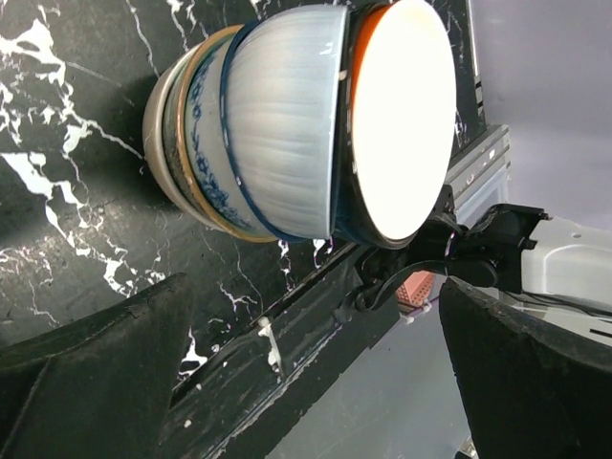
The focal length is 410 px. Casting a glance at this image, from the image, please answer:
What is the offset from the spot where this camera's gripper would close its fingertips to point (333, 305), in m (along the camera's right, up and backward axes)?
(0.025, -0.060, -0.278)

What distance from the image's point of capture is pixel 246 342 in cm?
35.7

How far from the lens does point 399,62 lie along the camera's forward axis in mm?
191

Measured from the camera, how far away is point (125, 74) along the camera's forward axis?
26.1 cm

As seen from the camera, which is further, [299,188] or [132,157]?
[132,157]

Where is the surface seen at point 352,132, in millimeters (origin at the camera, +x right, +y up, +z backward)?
(19, 39, -167)

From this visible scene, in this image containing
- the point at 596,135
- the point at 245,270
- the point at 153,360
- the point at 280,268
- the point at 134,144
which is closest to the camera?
the point at 153,360

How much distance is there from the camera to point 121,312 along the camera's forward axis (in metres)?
0.106

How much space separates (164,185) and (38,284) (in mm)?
97

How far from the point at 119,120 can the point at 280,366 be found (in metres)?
0.252

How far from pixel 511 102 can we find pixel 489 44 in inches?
3.65

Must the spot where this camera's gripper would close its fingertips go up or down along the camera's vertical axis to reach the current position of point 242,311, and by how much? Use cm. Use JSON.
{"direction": "down", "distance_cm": 4.9}

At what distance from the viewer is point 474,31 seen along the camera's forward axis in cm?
58.1

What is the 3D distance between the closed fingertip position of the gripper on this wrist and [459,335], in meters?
0.052

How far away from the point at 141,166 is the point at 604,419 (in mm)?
273

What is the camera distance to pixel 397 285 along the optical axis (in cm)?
48.2

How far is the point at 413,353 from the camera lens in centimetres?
55.9

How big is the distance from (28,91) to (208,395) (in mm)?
248

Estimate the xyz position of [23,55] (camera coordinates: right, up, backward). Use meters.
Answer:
(-0.151, 0.093, -0.225)

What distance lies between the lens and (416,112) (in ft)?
0.695

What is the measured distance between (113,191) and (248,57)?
0.140 metres

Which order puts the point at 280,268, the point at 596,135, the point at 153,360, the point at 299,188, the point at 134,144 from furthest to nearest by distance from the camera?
the point at 596,135 > the point at 280,268 > the point at 134,144 > the point at 299,188 > the point at 153,360

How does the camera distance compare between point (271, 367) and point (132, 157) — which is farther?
point (271, 367)

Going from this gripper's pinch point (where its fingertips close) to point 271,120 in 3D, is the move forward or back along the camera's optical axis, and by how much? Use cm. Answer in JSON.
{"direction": "forward", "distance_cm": 1.8}

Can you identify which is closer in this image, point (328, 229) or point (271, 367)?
point (328, 229)

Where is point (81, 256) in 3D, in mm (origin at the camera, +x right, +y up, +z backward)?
(-138, -17, -259)

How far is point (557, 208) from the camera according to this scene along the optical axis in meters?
0.653
